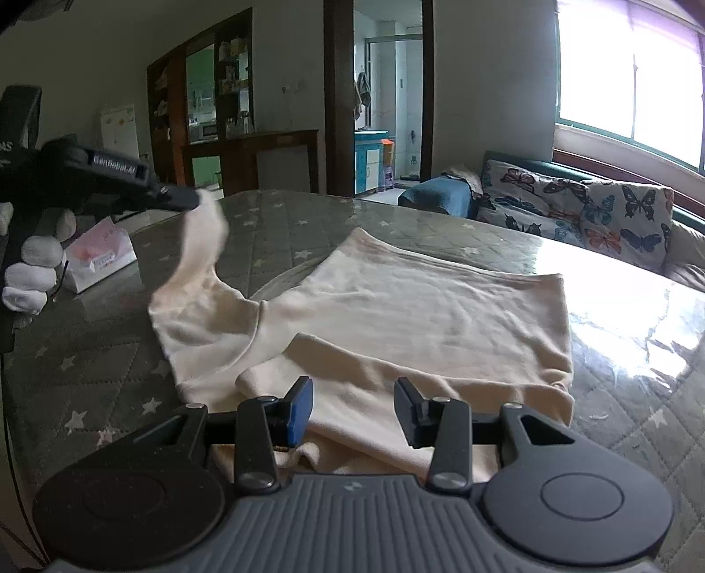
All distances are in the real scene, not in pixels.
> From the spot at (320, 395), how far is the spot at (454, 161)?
Going straight from the spot at (320, 395) to the spot at (454, 161) covers 2.06 m.
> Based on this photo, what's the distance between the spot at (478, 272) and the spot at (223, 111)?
distance from the spot at (478, 272) to the spot at (223, 111) is roughly 3.49 m
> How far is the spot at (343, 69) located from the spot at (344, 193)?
A string stretched from the spot at (343, 69) to the spot at (344, 193) would measure 1.06 m.
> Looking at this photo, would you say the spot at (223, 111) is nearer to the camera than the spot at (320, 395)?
no
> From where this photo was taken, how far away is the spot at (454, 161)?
The spot at (454, 161) has a depth from the camera of 1.90 m.
